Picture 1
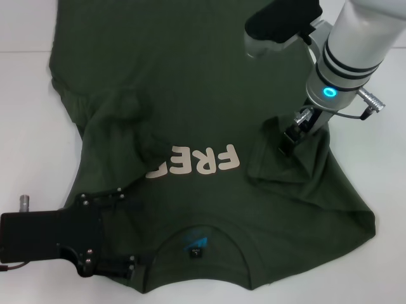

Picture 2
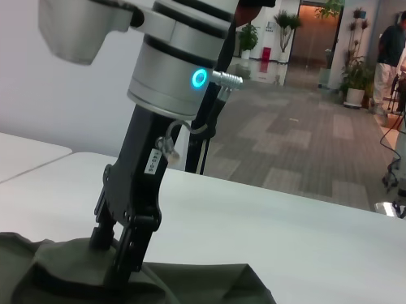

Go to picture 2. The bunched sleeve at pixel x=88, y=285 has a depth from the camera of 17 inches.
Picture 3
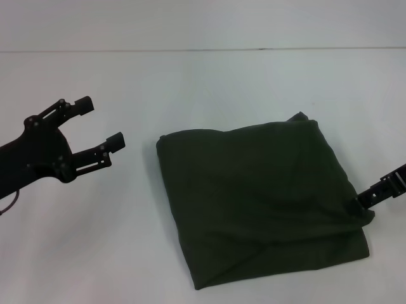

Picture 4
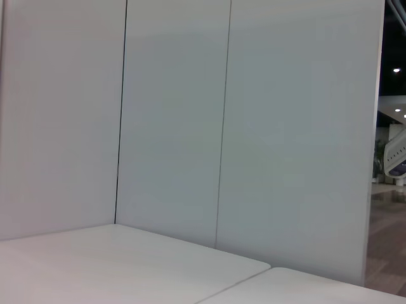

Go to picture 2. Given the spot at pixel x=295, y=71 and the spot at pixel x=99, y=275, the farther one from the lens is the spot at pixel x=295, y=71.
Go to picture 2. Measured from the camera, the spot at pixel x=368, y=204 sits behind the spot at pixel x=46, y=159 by 81 inches.
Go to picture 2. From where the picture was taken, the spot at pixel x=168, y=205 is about 28 inches away.
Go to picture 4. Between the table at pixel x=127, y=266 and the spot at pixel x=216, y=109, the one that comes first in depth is the table at pixel x=127, y=266.
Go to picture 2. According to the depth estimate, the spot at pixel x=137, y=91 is 15 inches from the camera.
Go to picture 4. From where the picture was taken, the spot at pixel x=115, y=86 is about 49 inches away.
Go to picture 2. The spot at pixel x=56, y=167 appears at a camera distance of 32 inches.
